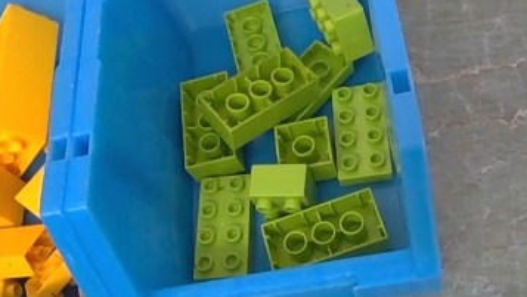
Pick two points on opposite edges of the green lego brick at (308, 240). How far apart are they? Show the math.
Real span ≈ 6.4 cm
Edges: (269, 254), (379, 216)
Span in the image = √((379 - 269)² + (254 - 216)²) = 116 px
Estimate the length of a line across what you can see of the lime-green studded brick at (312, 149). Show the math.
Real span ≈ 3.4 cm
Edges: (276, 156), (333, 146)
Span in the image = √((333 - 276)² + (156 - 146)²) = 58 px
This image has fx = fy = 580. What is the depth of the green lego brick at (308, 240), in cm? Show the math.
Depth = focal length × real span / span in the image = 580 × 6.4 / 116 = 32.0 cm
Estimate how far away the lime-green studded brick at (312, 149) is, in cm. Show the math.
Depth = focal length × real span / span in the image = 580 × 3.4 / 58 = 34.0 cm
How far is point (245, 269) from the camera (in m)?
0.323
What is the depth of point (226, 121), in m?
0.333
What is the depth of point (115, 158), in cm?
27.2
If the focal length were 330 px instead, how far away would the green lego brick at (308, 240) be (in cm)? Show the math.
Depth = focal length × real span / span in the image = 330 × 6.4 / 116 = 18.2 cm
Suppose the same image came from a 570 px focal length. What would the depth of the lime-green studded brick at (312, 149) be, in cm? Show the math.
Depth = focal length × real span / span in the image = 570 × 3.4 / 58 = 33.4 cm
